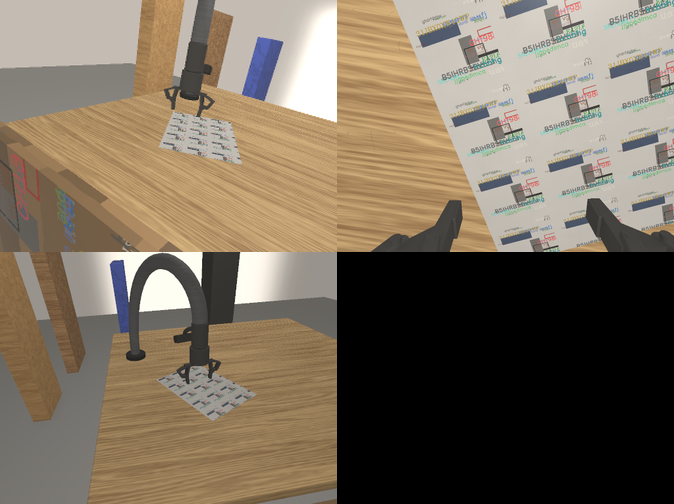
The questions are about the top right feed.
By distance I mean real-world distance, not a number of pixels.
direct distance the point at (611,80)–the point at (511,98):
8 centimeters
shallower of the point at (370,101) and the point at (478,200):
the point at (370,101)
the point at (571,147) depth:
18 centimeters
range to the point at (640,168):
19 centimeters
